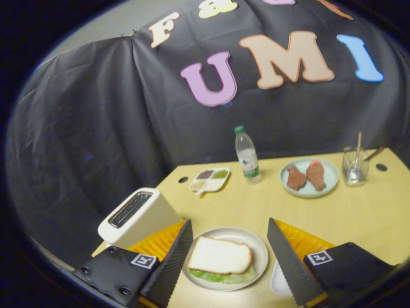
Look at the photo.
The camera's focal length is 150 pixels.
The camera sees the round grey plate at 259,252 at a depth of 25 cm.
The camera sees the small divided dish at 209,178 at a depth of 63 cm.
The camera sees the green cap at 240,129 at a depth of 46 cm.
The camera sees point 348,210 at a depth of 23 cm.
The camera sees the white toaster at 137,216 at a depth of 30 cm.
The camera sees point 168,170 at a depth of 105 cm.
